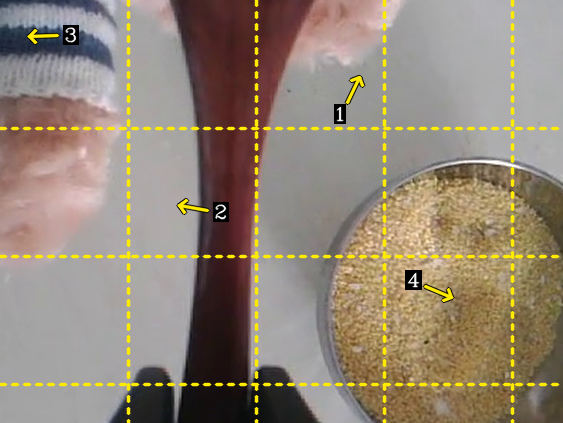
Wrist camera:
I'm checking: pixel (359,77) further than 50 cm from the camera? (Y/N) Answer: N.
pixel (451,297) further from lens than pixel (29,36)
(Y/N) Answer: Y.
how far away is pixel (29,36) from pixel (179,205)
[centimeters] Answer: Approximately 16.9 cm.
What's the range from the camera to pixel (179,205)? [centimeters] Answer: Approximately 35.2 cm.
